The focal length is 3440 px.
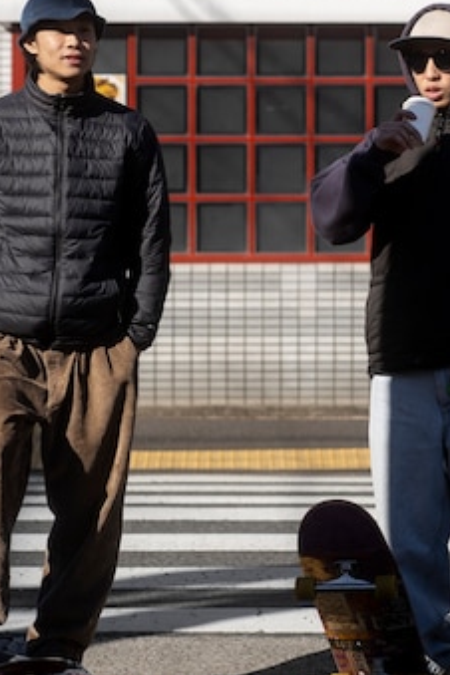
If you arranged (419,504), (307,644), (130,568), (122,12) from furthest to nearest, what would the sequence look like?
(122,12) > (130,568) > (307,644) > (419,504)

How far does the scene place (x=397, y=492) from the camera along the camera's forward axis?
9.21 metres

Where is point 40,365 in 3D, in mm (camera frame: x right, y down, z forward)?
(-496, 75, 9271)

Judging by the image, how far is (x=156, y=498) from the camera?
16.6 meters

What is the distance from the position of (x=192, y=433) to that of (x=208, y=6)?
3648mm

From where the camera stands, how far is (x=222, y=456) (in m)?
19.3

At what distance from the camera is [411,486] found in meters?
9.19

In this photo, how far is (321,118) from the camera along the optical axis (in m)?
23.7

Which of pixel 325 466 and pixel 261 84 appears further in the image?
pixel 261 84

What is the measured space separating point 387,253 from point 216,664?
1.77 metres

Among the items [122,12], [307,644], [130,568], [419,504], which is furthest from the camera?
[122,12]

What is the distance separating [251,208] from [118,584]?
11164 millimetres

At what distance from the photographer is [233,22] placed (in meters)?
23.4

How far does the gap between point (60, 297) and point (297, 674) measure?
161 centimetres

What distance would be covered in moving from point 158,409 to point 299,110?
7.74 ft

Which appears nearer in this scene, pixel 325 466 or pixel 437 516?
pixel 437 516

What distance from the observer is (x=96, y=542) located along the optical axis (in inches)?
363

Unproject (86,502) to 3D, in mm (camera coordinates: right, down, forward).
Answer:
(-371, 443, 9229)

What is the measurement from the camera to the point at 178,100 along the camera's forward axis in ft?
77.9

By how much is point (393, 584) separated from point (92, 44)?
1741 mm

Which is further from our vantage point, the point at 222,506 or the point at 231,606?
the point at 222,506

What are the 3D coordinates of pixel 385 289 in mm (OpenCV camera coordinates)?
(432, -129, 9255)

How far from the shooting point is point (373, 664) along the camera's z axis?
9047mm
